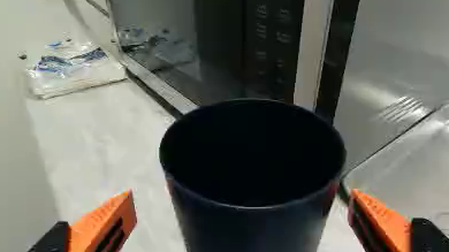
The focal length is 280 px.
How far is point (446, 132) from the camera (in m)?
0.44
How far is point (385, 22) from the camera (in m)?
0.21
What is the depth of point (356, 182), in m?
0.33
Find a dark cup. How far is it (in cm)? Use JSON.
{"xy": [253, 165], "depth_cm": 19.1}
